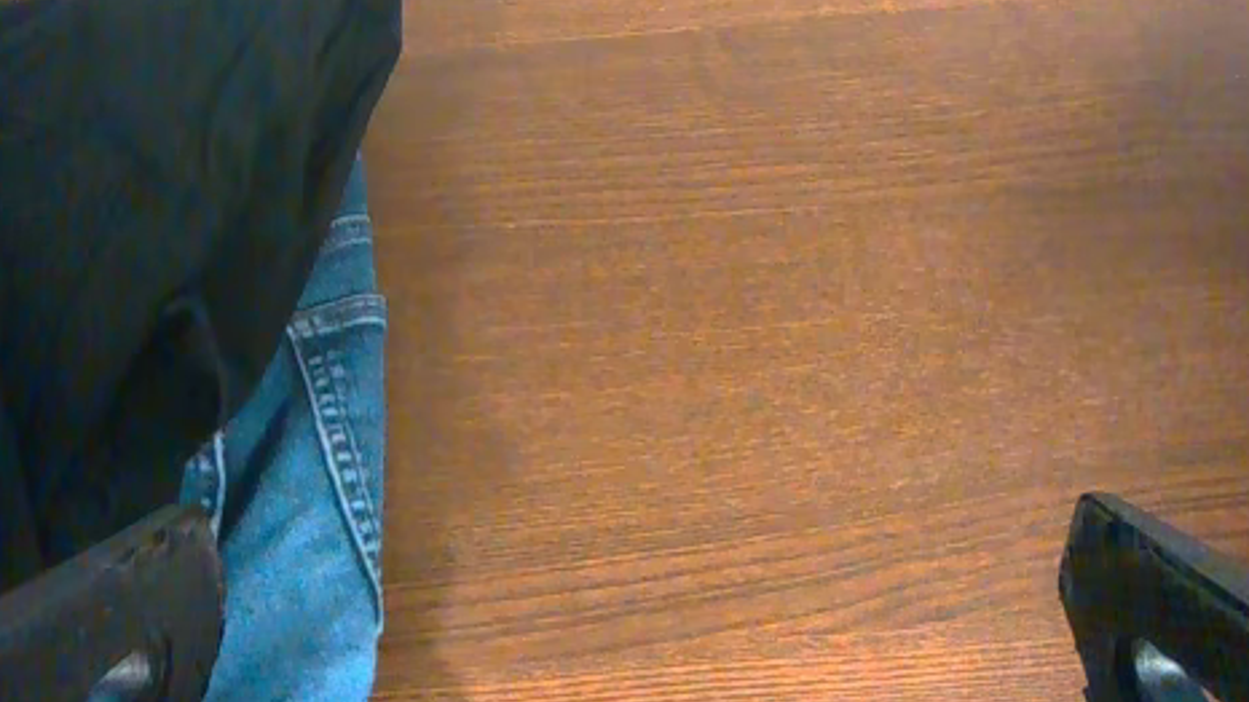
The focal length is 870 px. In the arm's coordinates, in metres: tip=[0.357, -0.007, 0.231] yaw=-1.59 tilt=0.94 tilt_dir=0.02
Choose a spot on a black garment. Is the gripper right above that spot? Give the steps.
Black garment: at (143, 111)
Where the gripper would land: (677, 648)
Offset right in the picture ≈ -0.187 m
Offset up in the picture ≈ 0.167 m
Picture right, in the arm's axes = (cos(yaw), sin(yaw)) = (cos(-1.59), sin(-1.59)) = (-0.019, -1.000)
Picture up, in the arm's axes = (-sin(yaw), cos(yaw)) = (1.000, -0.019)
Move = offset right × picture right + offset up × picture up = -0.187 × (-0.019, -1.000) + 0.167 × (1.000, -0.019) = (0.171, 0.184) m
Target = tip + move = (0.357, -0.007) + (0.171, 0.184) = (0.528, 0.177) m
Length of the move = √(0.171² + 0.184²) = 0.251 m
Lined up (within 0.02 m)? 0.251 ≥ 0.02, so no
